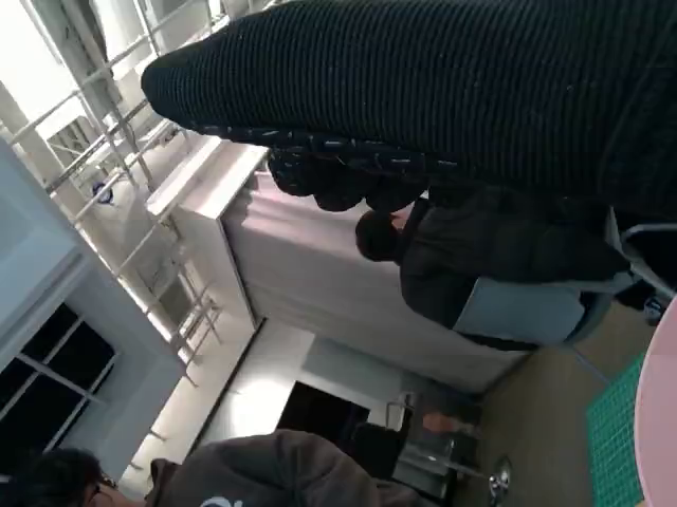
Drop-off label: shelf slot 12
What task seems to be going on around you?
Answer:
Unclear; no obvious task is visible
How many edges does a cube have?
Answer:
Twelve edges
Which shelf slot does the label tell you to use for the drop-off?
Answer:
The label says to use shelf slot 12.
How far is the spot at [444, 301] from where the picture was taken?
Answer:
Looks like 108 cm.
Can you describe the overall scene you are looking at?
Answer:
The view is tilted sideways in an indoor space with white walls, a long pale curtain and a metal grid overhead. Two people in dark clothing are visible, one near a grey chair and one at the bottom edge. A large dark ribbed object fills the top of the view, and a pink rounded surface and a green textured patch are at the right.
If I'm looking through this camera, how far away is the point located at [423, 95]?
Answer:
The camera is 6 cm from the point located at [423, 95].
